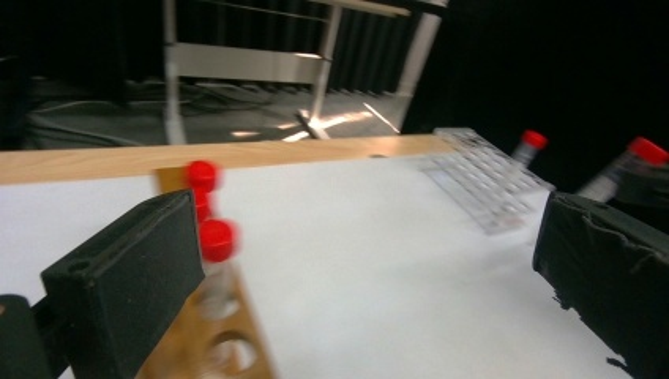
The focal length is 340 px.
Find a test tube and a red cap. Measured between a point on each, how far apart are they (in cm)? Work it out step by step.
Test tube: pixel (532, 141), depth ≈ 41.6 cm
Red cap: pixel (216, 231), depth ≈ 16.4 cm
Offset in the image plane ≈ 30.8 cm
Depth offset = 41.6 - 16.4 = 25.2 cm
Total distance = √(offset in the image plane² + depth offset²) = √(30.8² + 25.2²) = 39.8 cm
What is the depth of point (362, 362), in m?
0.27
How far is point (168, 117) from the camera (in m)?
1.64
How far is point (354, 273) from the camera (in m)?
0.34
